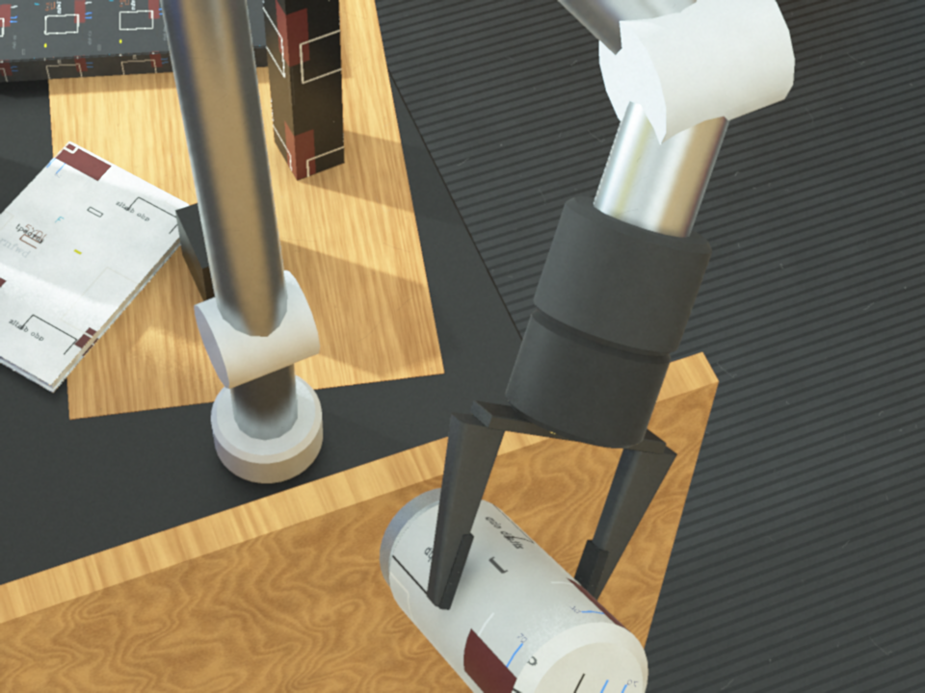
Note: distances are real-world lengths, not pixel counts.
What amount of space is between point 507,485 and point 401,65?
4.507 ft

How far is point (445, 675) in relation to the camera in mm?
1214

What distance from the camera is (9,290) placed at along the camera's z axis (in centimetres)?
132.5

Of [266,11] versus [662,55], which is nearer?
[662,55]

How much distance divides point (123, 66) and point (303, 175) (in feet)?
0.563

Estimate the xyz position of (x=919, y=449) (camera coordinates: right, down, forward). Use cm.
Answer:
(49.8, 11.3, 205.2)

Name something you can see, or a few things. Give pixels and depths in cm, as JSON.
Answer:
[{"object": "book", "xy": [76, 260], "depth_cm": 134.1}]

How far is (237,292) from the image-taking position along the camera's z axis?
1105mm

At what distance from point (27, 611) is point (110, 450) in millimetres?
346

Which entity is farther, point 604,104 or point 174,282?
point 604,104

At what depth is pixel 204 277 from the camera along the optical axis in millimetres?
1298

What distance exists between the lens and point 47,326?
1.310 metres

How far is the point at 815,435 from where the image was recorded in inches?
81.02

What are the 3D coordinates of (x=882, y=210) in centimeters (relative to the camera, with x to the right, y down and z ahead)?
(49.6, -16.1, 222.8)

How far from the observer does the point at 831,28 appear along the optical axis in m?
2.382

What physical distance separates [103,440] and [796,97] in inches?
50.58

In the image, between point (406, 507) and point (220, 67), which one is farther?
point (220, 67)

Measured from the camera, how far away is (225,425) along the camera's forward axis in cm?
124.4
